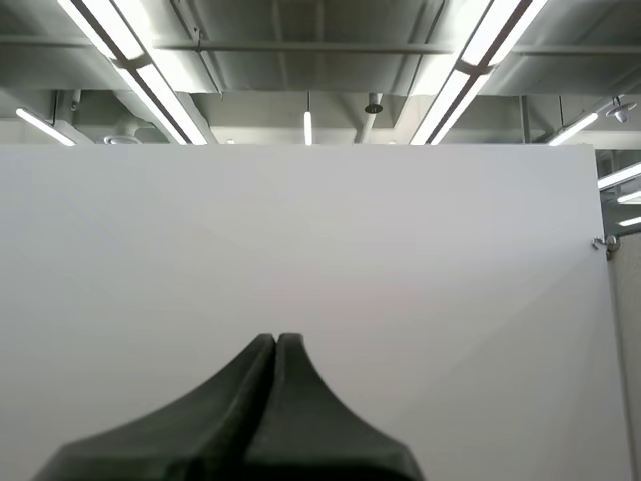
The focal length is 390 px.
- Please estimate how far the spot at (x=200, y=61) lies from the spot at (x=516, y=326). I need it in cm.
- Best guess: 239.1 cm.
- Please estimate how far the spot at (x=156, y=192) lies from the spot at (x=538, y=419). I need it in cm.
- Best guess: 63.6 cm.
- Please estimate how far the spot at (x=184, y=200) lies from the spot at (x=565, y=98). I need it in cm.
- Best guess: 394.6 cm.
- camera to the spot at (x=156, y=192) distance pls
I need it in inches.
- About 22.8 in.
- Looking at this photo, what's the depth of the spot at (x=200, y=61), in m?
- About 2.336 m.
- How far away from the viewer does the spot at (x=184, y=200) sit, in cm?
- Approximately 57.8 cm.
